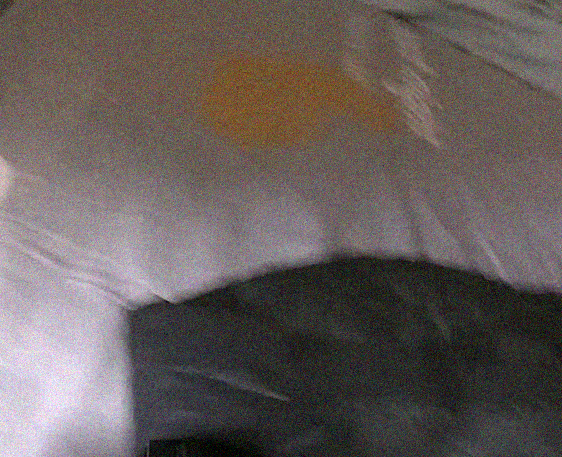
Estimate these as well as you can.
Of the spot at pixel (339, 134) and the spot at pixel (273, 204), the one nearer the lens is the spot at pixel (273, 204).
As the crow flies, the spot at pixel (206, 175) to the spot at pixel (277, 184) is 35 mm.
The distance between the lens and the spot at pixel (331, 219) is 237 mm.
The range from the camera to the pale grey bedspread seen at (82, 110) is 250 mm.
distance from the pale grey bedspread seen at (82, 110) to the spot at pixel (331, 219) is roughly 142 mm
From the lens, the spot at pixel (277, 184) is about 243 mm away.
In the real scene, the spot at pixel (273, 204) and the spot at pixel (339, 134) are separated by 88 mm, point to point.
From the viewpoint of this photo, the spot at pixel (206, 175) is 234 mm away.
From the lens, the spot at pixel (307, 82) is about 335 mm away.
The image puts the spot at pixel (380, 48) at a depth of 427 mm.
